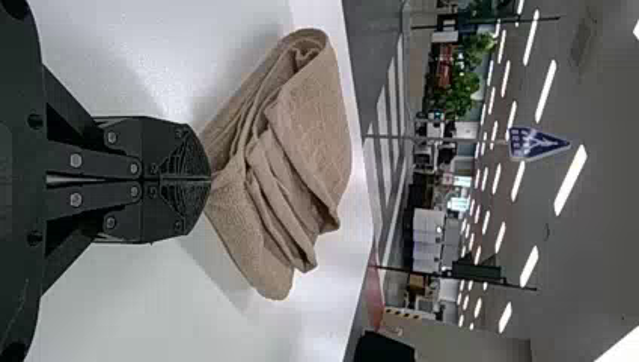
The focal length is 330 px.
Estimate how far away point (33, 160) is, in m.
0.117
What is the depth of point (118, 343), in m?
0.242
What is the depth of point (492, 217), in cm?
804.3
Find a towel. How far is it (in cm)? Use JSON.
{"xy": [276, 138], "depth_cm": 28.6}
